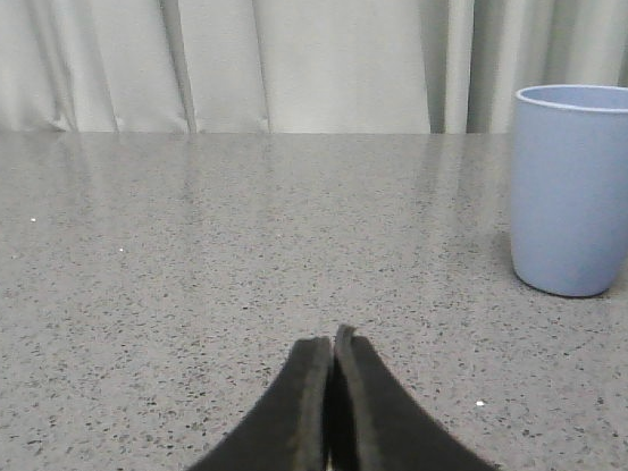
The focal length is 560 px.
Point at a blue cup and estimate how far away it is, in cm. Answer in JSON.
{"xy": [589, 188], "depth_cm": 27.2}
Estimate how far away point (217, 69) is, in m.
0.638
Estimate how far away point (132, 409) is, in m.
0.227
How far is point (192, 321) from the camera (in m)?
0.287
